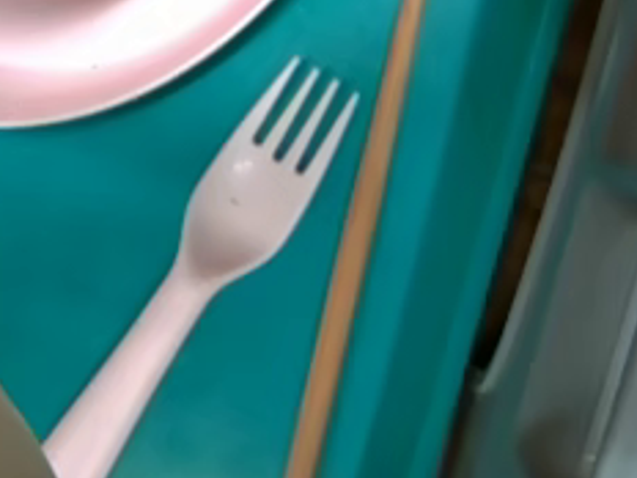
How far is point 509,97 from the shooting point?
20.4 centimetres

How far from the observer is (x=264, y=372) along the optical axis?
0.224 meters

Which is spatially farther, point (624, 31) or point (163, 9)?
point (163, 9)

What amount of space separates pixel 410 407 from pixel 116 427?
0.073m

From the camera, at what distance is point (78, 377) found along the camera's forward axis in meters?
0.229

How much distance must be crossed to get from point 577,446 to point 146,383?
0.114m

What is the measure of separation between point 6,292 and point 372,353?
97 millimetres

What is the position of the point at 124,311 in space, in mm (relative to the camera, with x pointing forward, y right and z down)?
(226, -50, 19)

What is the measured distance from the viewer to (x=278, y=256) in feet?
0.720

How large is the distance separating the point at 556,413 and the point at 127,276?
114 mm

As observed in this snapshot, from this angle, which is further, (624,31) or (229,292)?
(229,292)

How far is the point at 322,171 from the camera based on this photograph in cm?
21.2

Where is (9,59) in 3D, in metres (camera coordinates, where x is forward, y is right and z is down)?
(0.215, -0.077, -0.045)

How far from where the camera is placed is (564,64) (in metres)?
0.202

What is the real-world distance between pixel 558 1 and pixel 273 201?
0.074m

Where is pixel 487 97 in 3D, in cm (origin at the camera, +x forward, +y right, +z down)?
(20.7, 3.6, -3.1)

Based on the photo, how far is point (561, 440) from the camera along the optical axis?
148 mm

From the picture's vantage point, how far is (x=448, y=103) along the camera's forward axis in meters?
0.212

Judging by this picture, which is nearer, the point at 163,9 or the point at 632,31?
the point at 632,31

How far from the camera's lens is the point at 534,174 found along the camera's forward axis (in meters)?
0.205

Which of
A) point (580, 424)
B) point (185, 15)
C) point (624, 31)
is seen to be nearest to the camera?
point (580, 424)

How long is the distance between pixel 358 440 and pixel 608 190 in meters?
0.094

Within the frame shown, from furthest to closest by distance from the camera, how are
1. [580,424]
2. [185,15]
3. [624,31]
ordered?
[185,15] > [624,31] > [580,424]
